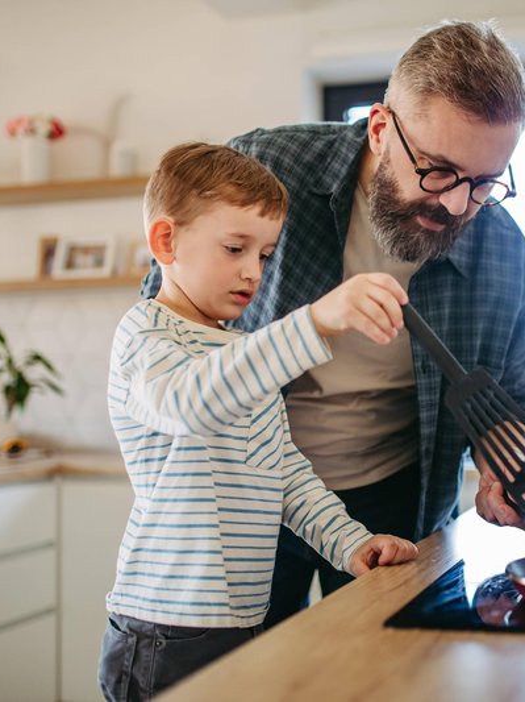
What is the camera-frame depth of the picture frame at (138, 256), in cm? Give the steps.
Edges: (134, 240), (134, 276)
Physical size parallel to the image plane: about 12.5 cm
Size in pixels = 276 - 240 = 36 px
Focal length: about 960 px
Depth = focal length * physical size / size in pixels = 960 * 12.5 / 36 = 333.3 cm
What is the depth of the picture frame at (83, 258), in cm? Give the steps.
Edges: (53, 259), (114, 259)
Physical size parallel to the image plane: about 21.8 cm
Size in pixels = 114 - 53 = 61 px
Depth = focal length * physical size / size in pixels = 960 * 21.8 / 61 = 343.1 cm
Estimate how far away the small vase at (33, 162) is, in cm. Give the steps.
Edges: (35, 135), (35, 183)
Physical size parallel to the image plane: about 16.8 cm
Size in pixels = 183 - 135 = 48 px
Depth = focal length * physical size / size in pixels = 960 * 16.8 / 48 = 336.0 cm
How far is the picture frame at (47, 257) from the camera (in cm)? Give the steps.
Edges: (50, 235), (40, 278)
Physical size parallel to the image plane: about 15.9 cm
Size in pixels = sqrt((50 - 40)^2 + (278 - 235)^2) = 44 px
Depth = focal length * physical size / size in pixels = 960 * 15.9 / 44 = 346.9 cm
